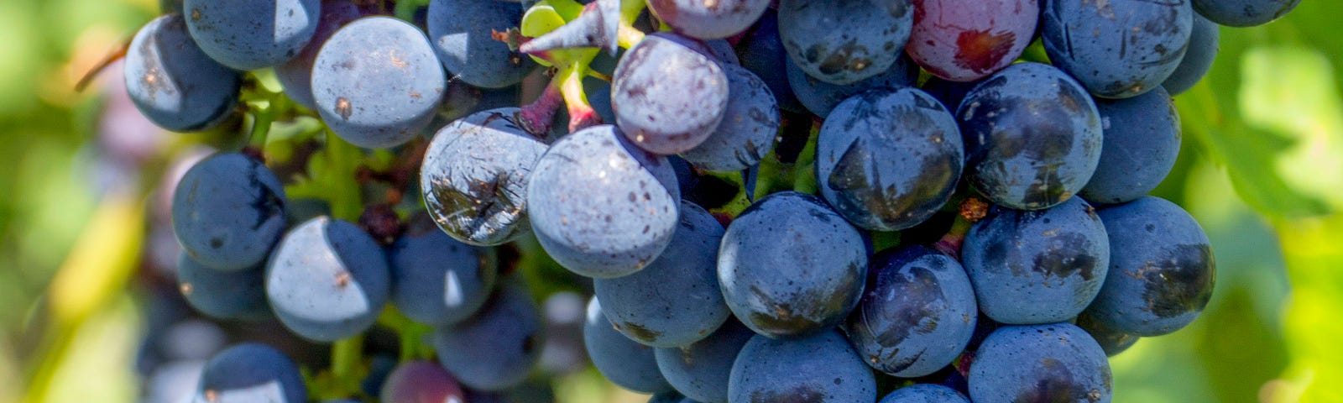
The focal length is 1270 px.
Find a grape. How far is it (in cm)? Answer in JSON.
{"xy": [602, 203], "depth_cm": 11.4}
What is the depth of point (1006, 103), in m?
0.127
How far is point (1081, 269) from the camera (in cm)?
13.2
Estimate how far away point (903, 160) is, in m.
0.123
